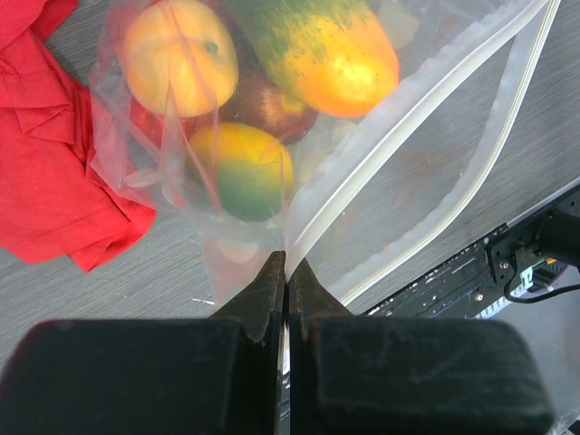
**Question:** At what distance from the camera does the round orange fruit at <177, 55> appear, in cm?
**Answer:** 18.7 cm

**Question:** Distance of the long green-and-orange fruit at <317, 45> from the lens, in cm?
**Answer:** 17.2 cm

**Question:** Find the depth of the red cloth at <45, 163>. Answer in cm.
**Answer:** 25.5 cm

**Question:** Tell me the distance from the viewpoint to the yellow-green toy fruit at <240, 168>. Answer in cm.
**Answer:** 21.8 cm

**Question:** Estimate depth: pixel <192, 24>. Answer in cm.
**Answer:** 18.3 cm

**Question:** Give the depth of pixel <172, 68> relative to the camera. Answer in cm.
**Answer:** 18.9 cm

**Question:** Is pixel <273, 313> at a shallower depth than pixel <158, 117>? True or false?
**Answer:** true

